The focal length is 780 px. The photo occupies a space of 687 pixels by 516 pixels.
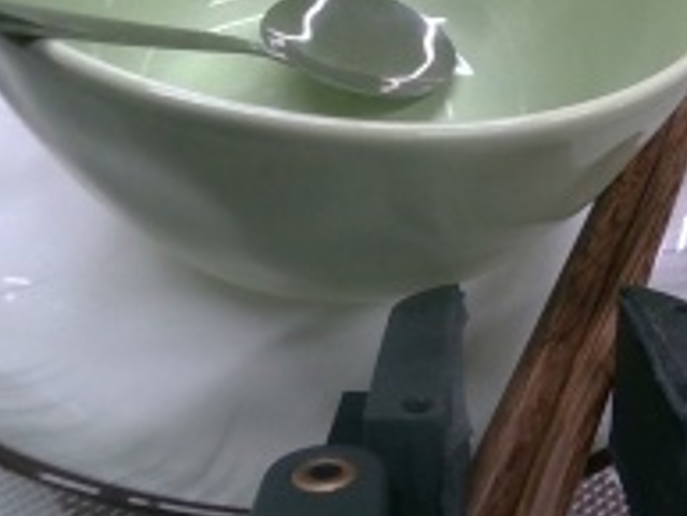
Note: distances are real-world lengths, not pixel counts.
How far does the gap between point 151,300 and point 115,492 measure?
5.3cm

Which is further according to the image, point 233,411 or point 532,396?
point 233,411

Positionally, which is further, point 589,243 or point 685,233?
point 685,233

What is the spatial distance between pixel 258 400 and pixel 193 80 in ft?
0.238

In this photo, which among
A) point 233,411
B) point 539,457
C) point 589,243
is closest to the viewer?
point 539,457

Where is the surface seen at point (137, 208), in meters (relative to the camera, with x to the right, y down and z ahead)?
(-0.027, -0.006, 0.109)

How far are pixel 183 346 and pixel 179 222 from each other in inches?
1.66

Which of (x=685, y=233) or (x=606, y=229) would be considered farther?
(x=685, y=233)

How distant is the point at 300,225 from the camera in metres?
0.097

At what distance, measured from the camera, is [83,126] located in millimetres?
94

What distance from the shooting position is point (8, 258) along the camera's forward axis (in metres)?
0.150

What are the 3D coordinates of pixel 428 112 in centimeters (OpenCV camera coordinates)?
(1.9, -3.2, 17.1)

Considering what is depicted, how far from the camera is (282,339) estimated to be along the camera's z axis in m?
0.144

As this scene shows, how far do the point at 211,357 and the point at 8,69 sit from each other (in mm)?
63

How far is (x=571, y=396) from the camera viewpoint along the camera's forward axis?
0.303ft

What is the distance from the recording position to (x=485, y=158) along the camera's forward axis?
0.280 feet

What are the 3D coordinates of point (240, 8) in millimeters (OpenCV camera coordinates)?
(-21, -54, 176)

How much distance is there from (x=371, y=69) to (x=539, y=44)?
0.036m

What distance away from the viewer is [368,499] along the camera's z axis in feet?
0.212

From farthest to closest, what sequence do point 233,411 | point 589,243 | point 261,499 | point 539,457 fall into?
point 233,411 > point 589,243 > point 539,457 > point 261,499

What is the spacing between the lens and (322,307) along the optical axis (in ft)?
0.489

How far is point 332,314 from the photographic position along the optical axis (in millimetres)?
148

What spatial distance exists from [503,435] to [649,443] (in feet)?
0.060
